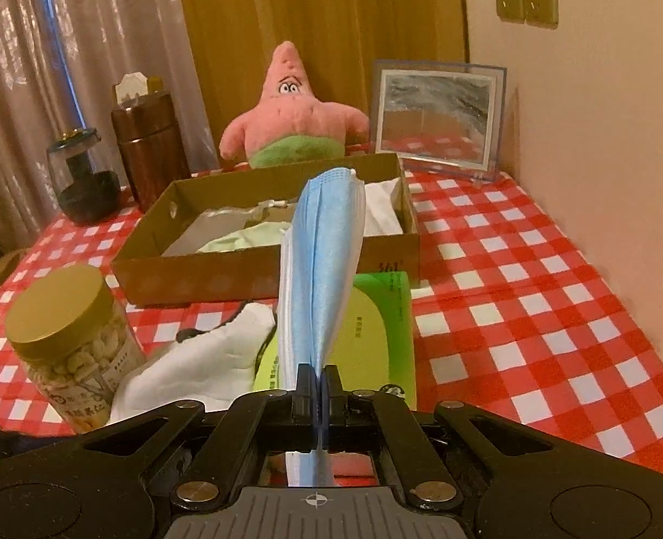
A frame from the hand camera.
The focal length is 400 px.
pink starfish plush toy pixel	(293, 118)
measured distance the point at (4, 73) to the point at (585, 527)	191.9 centimetres.
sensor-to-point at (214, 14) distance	55.0 centimetres.
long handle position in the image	Not in frame.
